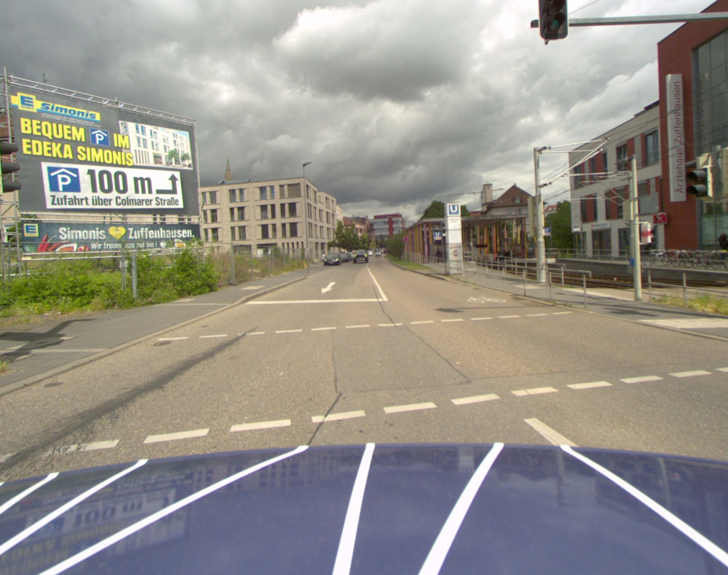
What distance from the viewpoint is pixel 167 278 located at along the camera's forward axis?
1323cm

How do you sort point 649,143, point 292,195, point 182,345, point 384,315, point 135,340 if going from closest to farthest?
point 182,345, point 135,340, point 384,315, point 649,143, point 292,195

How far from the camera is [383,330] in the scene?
8.22 metres

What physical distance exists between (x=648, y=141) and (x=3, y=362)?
4028 cm

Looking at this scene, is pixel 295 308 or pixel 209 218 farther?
pixel 209 218

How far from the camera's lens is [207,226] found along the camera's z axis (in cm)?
6855

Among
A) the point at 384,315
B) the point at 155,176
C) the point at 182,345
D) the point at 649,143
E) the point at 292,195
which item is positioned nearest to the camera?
the point at 182,345

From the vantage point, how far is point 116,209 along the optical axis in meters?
14.3

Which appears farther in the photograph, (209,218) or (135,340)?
(209,218)

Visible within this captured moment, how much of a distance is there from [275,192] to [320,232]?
38.7 feet

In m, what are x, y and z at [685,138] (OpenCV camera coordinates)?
(22.23, -10.32, 25.01)

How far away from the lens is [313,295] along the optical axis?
585 inches

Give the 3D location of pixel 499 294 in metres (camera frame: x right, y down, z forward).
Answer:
(4.84, 0.23, 13.59)

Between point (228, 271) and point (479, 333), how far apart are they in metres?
14.8

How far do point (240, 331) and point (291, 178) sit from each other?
196 ft

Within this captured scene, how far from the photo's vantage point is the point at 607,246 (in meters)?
37.5

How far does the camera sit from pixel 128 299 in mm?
11348

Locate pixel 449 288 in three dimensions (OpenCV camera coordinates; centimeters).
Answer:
(363, 2, 1618)

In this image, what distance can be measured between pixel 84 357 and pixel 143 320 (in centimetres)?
365

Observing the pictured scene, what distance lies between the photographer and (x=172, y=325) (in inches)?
360

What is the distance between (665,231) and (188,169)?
112 feet

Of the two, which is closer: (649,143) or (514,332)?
(514,332)

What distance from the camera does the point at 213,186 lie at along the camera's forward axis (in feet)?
221
